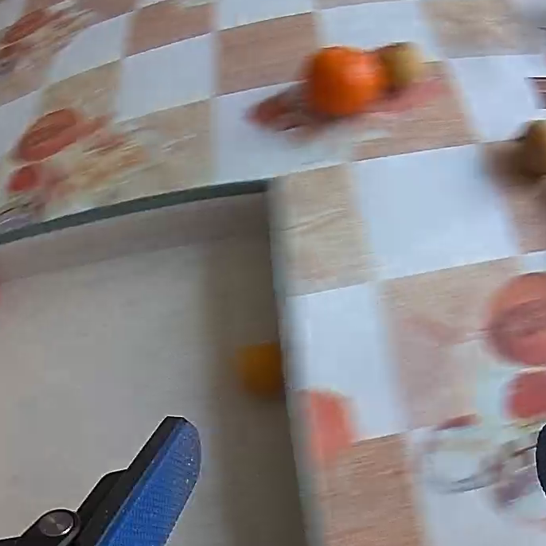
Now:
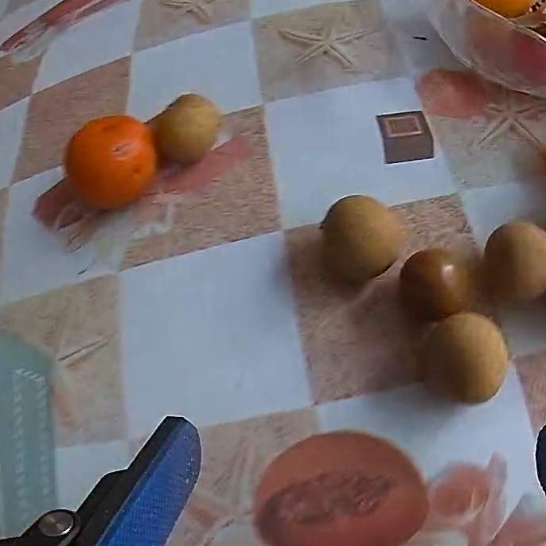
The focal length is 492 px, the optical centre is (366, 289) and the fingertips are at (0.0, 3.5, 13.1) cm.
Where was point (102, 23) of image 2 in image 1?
out of view
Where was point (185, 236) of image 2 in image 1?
[404, 141]
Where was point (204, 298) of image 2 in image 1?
[428, 183]
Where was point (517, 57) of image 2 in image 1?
out of view
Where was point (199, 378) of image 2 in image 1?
[430, 238]
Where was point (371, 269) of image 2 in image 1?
out of view
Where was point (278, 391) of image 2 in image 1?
[491, 246]
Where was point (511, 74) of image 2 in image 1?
out of view
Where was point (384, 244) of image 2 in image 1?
out of view
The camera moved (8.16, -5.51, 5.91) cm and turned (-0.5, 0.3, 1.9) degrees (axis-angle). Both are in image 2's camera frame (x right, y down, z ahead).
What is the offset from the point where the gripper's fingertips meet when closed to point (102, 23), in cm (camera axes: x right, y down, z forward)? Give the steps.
In image 1: out of view, so can't triangulate
Depth: about 22.8 cm
Right of the camera: about -15.6 cm
Down from the camera: about -15.7 cm
Offset = (right, down, depth) - fingertips = (-15.6, -15.7, 22.8) - (0.0, 3.5, 13.1) = (-15.6, -19.2, 9.7) cm
Would closing now pinch that exact spot? no
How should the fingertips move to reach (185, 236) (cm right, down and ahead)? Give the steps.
In image 1: (404, 141)
Lens distortion: small
Without the rotation = (404, 141) rotated by (0.5, -0.3, -1.9) degrees = (396, 135)
Parallax in x = 396 - 185 = 211 px
Pixels from centre = 396 - 366 = 30 px
Depth = (focal length * move right - pixels from centre * move ahead) / parallax = (492 * 8.16 - 30 * 5.91) / 211 = (4014.72 - 177.3) / 211 = 3837.42 / 211 = 18.2 cm
Right of the camera: about -7.1 cm
Down from the camera: about -2.1 cm
Offset = (right, down, depth) - fingertips = (-7.1, -2.1, 18.2) - (0.0, 3.5, 13.1) = (-7.1, -5.6, 5.1) cm
Would closing now pinch that exact spot? no
